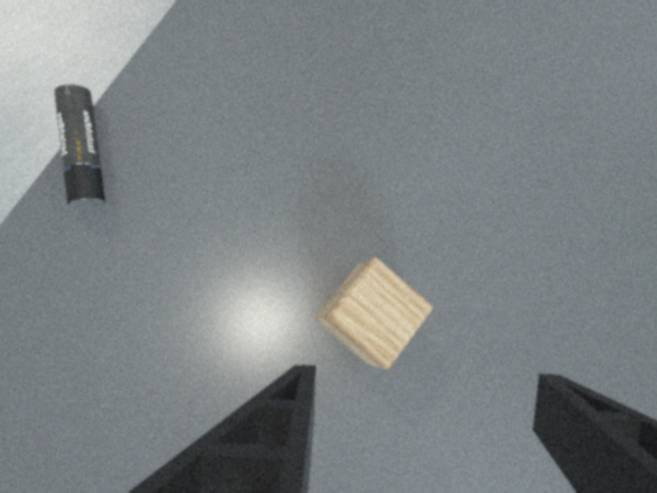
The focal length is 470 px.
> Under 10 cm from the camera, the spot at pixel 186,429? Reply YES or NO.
NO.
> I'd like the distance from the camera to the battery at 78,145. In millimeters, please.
I'd estimate 195 mm.
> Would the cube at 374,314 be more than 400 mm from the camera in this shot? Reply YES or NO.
NO.
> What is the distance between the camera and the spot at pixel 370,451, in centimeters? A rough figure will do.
21 cm from the camera.
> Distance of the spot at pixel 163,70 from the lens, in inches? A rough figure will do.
Roughly 9 in from the viewpoint.
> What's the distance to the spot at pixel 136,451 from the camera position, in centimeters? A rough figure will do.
Estimated at 19 cm.
